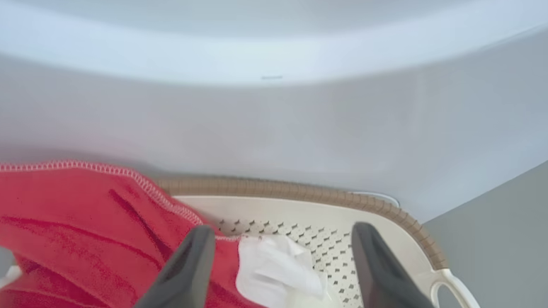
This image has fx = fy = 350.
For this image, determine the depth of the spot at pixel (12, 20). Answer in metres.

Approximately 0.149 meters.

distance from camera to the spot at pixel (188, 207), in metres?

Approximately 0.248 meters.

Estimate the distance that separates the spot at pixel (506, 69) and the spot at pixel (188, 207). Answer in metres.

Approximately 0.207 meters.

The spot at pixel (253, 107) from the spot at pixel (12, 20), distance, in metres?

Approximately 0.109 meters.

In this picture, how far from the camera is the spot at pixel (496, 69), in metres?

Approximately 0.166 meters.

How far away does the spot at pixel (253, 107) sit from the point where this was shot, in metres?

Approximately 0.185 meters.

